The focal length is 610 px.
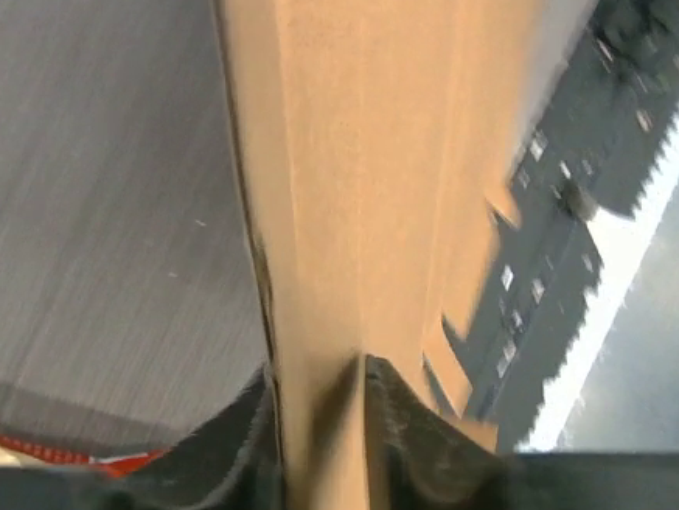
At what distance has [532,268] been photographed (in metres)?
0.432

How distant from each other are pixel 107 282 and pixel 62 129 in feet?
0.287

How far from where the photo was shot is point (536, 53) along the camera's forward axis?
427 mm

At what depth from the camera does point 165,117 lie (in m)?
0.356

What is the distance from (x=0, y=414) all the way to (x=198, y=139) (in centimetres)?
19.2

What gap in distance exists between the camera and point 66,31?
0.338 meters

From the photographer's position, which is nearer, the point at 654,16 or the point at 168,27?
the point at 168,27

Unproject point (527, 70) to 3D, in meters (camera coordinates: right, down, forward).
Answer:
(0.130, -0.127, 0.425)

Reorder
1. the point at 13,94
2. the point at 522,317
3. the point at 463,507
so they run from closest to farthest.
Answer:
the point at 463,507 → the point at 13,94 → the point at 522,317

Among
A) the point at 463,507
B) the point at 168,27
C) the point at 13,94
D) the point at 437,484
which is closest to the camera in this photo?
the point at 463,507

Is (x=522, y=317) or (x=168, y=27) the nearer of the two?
(x=168, y=27)

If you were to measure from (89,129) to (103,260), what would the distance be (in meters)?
0.073

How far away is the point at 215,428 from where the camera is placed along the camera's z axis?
9.2 centimetres

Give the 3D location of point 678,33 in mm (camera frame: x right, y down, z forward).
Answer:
(251, -164, 454)

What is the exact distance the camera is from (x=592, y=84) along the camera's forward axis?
43.8cm

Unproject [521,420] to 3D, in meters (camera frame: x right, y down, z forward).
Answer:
(0.133, 0.121, 0.437)

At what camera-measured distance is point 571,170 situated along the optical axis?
0.437 meters

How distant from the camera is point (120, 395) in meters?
0.357

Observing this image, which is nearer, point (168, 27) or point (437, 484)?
point (437, 484)

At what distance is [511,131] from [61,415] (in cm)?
34.0

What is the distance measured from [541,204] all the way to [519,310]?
76mm

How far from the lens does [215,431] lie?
0.091 meters

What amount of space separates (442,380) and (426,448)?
1.127ft
